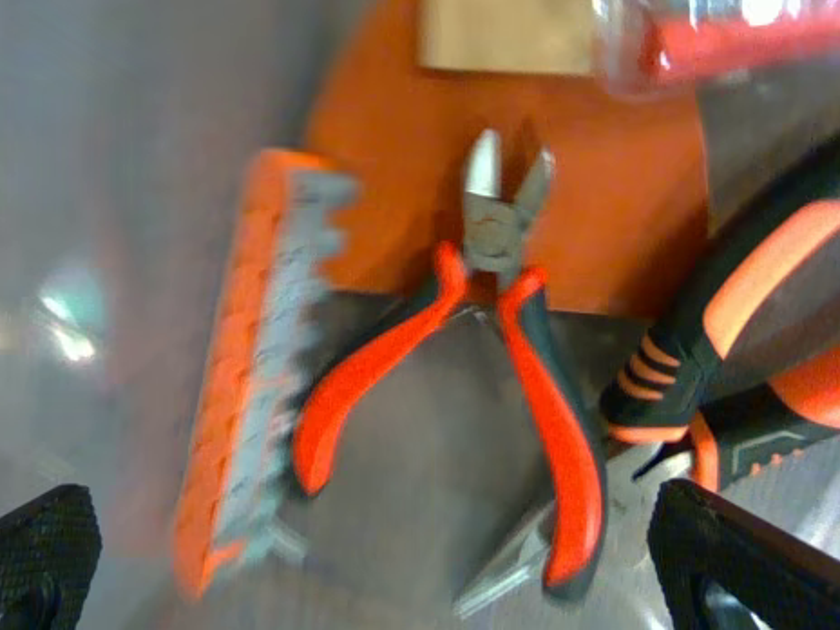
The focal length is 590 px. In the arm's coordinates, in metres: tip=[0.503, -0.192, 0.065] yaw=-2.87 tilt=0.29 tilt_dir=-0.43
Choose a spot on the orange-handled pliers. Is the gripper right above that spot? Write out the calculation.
Orange-handled pliers: pixel (498, 221)
Where the gripper would land: (433, 360)
Error right in the image: about 0.016 m
Error up in the image: about 0.041 m
Image right, in the arm's axes = (cos(yaw), sin(yaw)) = (cos(-2.87), sin(-2.87)) = (-0.963, -0.268)
Image up, in the arm's axes = (-sin(yaw), cos(yaw)) = (0.268, -0.963)
Move = error right * image right + error up * image up = 0.016 * (-0.963, -0.268) + 0.041 * (0.268, -0.963) = (-0.004, -0.044) m
New position = tip + move = (0.503, -0.192) + (-0.004, -0.044) = (0.499, -0.236) m
Length of the move = sqrt((-0.004)^2 + (-0.044)^2) = 0.044 m
Lined up (within 0.02 m)? 0.044 >= 0.02, so no
